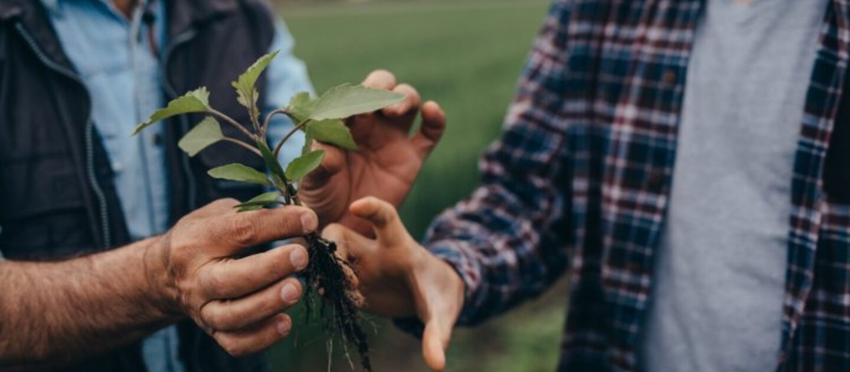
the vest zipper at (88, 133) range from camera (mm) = 1079
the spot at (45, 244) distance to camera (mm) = 1062
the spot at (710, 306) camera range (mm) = 1025
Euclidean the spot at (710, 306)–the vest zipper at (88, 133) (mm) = 519
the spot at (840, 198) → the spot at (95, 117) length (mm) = 600
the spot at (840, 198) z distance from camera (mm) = 974
